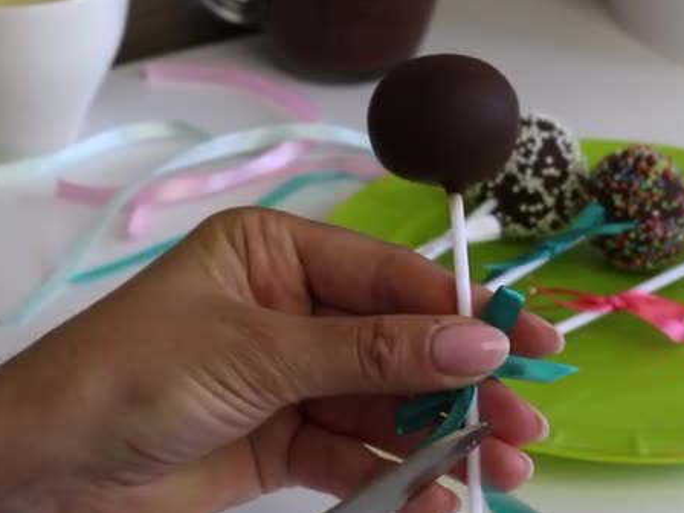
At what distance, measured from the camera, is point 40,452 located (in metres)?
0.47

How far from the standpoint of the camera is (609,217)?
667 mm

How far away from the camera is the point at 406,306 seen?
53 centimetres

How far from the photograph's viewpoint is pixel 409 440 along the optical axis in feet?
1.80

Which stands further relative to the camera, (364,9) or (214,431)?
(364,9)

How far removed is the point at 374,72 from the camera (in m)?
0.83

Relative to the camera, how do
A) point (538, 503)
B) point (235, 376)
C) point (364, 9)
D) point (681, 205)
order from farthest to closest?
1. point (364, 9)
2. point (681, 205)
3. point (538, 503)
4. point (235, 376)

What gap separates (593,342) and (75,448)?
0.28 meters

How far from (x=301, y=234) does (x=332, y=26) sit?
286 millimetres

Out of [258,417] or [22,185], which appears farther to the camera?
[22,185]

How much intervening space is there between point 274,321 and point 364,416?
0.12m

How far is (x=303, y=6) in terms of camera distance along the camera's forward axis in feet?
2.60

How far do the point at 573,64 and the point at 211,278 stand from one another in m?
0.46

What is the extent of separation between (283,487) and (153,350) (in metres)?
0.13

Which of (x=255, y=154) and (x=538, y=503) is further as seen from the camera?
(x=255, y=154)

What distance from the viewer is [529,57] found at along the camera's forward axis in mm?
887

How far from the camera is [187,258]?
0.50 m

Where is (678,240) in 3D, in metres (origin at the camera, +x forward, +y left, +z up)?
(0.66, -0.18, 0.01)

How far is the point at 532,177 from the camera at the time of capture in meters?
0.67

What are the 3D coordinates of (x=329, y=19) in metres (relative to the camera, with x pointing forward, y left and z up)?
(0.79, 0.01, 0.15)

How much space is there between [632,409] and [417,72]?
22cm

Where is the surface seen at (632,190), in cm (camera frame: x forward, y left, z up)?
(66, -15, 4)

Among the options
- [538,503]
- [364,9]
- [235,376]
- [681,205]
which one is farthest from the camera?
[364,9]
